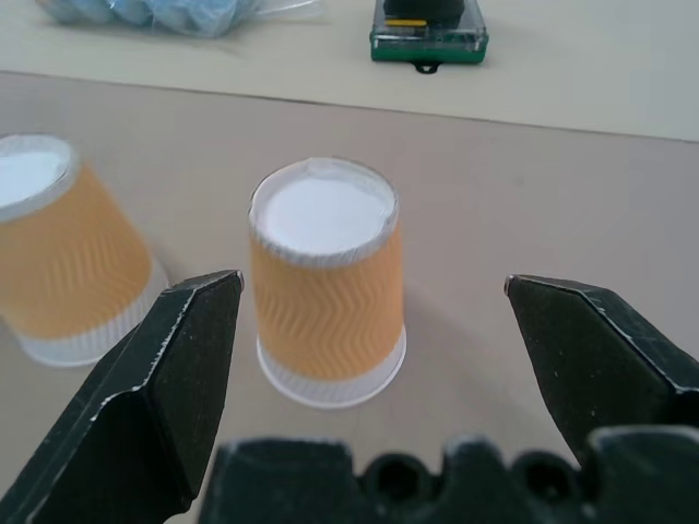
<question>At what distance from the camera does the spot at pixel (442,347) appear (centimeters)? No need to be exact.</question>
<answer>20</answer>
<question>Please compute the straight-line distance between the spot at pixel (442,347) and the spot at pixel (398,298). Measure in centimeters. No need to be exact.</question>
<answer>4</answer>
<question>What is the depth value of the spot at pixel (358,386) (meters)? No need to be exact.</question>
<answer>0.18</answer>
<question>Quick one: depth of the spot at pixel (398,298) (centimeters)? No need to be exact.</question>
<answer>18</answer>
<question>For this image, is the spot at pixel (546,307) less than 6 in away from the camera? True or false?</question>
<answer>True.</answer>
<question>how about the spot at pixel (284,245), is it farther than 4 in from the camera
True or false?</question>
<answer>True.</answer>
